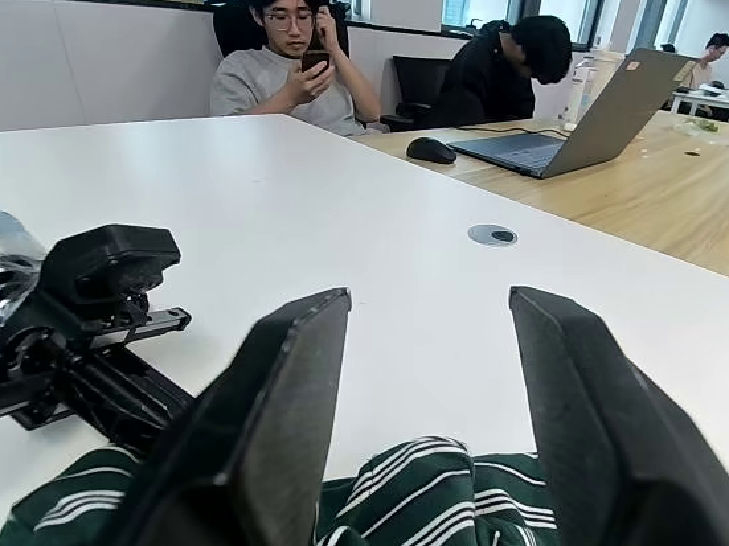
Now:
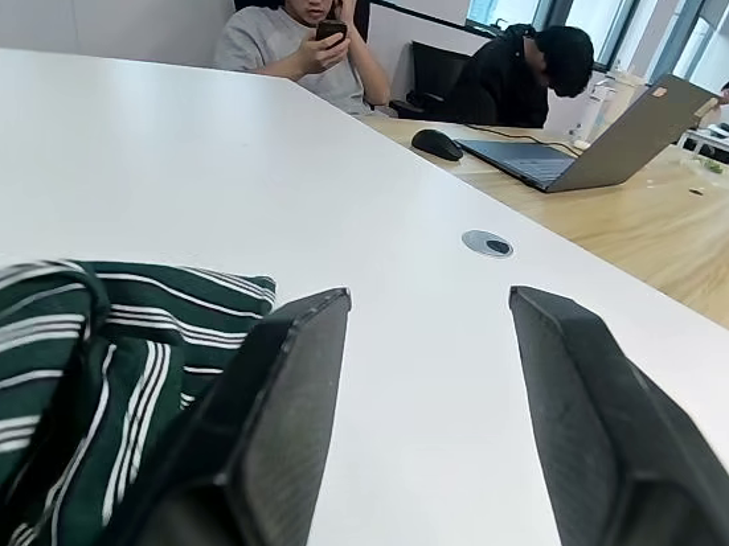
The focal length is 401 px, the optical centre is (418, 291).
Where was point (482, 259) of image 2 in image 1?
[486, 250]
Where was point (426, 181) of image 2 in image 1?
[425, 187]
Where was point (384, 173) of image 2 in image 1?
[385, 186]
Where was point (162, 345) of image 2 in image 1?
moved
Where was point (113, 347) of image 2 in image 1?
moved
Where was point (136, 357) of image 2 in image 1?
moved
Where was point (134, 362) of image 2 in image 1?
moved
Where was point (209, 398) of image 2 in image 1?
on the gripper
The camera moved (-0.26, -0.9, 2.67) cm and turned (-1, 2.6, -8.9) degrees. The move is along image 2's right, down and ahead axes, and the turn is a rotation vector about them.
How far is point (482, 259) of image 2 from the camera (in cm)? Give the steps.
Same point in image 1: (486, 250)
Lens distortion: small
With the camera's turn undone = (486, 250) rotated by (1, -2.6, 8.9) degrees = (474, 253)
Parallax in x = 474 - 482 = -8 px, too small to triangulate
Depth by eye ≈ 37.8 cm
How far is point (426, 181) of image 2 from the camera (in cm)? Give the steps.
Same point in image 1: (425, 187)
Lens distortion: small
With the camera's turn undone = (425, 187) rotated by (1, -2.6, 8.9) degrees = (423, 181)
Parallax in x = 423 - 426 = -3 px, too small to triangulate
Depth by eye ≈ 52.2 cm
